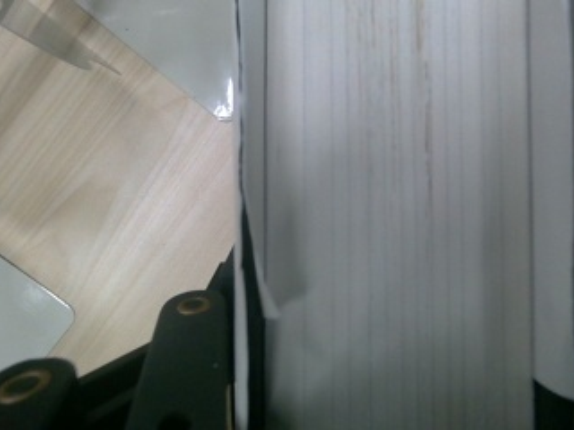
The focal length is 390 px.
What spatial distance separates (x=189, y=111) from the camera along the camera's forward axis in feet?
0.91

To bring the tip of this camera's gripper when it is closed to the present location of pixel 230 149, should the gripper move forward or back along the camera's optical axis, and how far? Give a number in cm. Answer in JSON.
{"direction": "forward", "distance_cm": 16.6}

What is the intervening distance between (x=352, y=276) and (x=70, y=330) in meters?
0.29

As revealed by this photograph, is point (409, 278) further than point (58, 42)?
No

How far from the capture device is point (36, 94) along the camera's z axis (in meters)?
0.28

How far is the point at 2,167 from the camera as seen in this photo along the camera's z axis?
0.927 ft

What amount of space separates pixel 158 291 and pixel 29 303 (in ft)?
0.30

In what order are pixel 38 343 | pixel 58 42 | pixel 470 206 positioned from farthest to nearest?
1. pixel 38 343
2. pixel 58 42
3. pixel 470 206

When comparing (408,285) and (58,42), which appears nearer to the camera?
(408,285)

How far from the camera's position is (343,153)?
0.06 meters

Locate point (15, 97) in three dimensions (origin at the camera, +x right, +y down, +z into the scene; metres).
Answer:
(-0.183, -0.080, 0.278)

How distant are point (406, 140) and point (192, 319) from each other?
48 millimetres

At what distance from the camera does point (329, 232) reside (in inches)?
2.53

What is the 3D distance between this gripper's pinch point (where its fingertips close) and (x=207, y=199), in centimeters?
18.7

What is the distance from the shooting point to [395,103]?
6.3 cm

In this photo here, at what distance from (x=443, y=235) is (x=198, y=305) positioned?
46 millimetres

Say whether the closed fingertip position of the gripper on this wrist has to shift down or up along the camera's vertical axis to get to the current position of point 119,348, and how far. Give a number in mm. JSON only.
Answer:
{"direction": "down", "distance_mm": 91}

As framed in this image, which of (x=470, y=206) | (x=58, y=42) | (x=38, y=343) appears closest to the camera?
(x=470, y=206)

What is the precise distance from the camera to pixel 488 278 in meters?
0.06

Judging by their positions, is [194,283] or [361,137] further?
[194,283]

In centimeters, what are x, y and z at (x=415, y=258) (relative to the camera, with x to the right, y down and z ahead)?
(2.1, 0.7, 6.1)

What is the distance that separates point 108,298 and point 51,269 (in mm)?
44

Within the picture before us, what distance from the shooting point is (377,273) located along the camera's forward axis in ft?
0.20

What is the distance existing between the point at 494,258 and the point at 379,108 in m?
0.03

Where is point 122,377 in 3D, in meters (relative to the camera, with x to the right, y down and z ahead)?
(-0.027, 0.027, 0.067)

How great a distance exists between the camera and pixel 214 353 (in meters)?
0.06

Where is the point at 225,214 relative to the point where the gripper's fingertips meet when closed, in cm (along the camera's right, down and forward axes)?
(-6.2, -0.8, 17.1)
